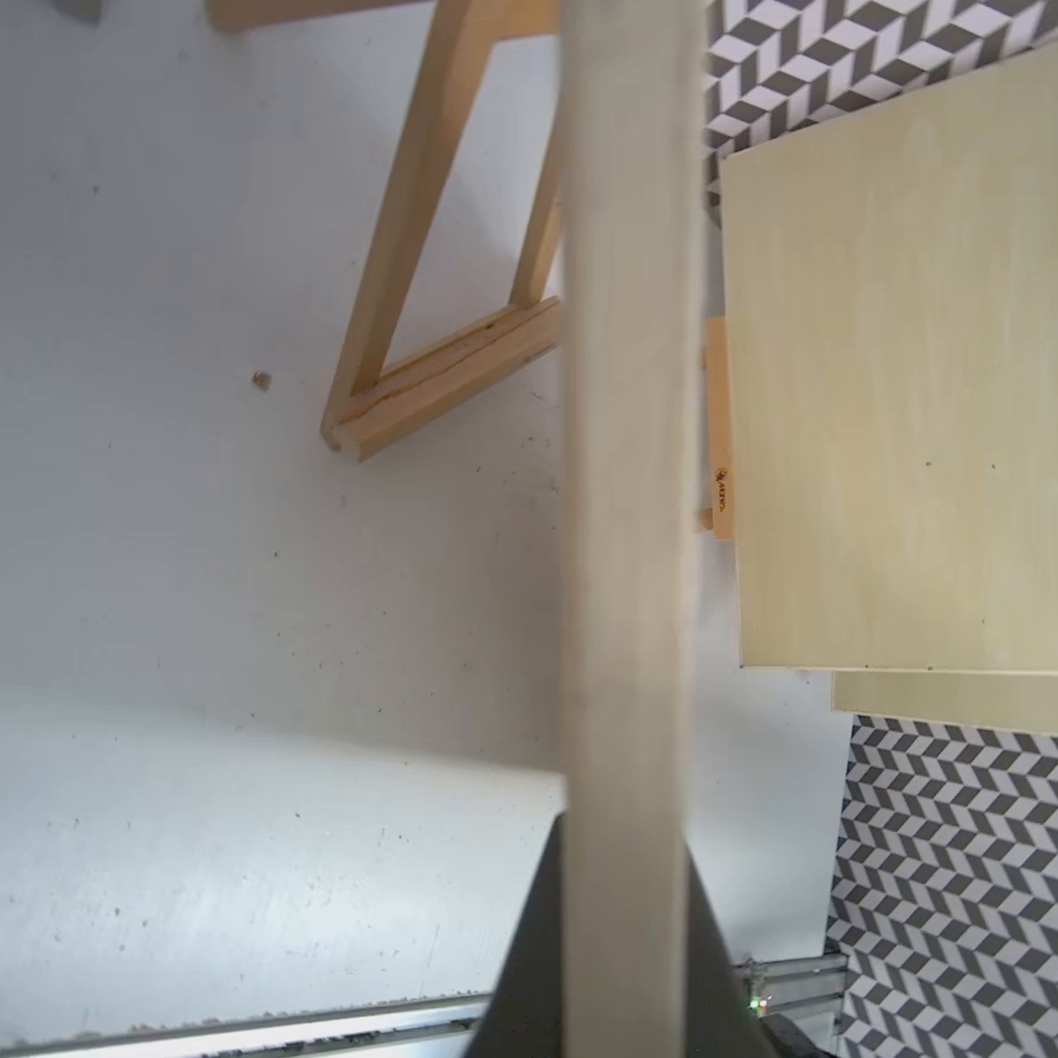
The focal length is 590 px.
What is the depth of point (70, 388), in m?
0.32
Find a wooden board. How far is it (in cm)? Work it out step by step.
Pixel: (927, 229)
Opposite edges: (922, 89), (937, 670)
Size in pixels = √((937 - 922)² + (670 - 89)²) = 581 px
Physical size ≈ 45.7 cm
Distance = focal length × physical size / size in pixels = 590 × 45.7 / 581 = 46.4 cm
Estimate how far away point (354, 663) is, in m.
0.40
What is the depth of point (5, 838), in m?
0.28
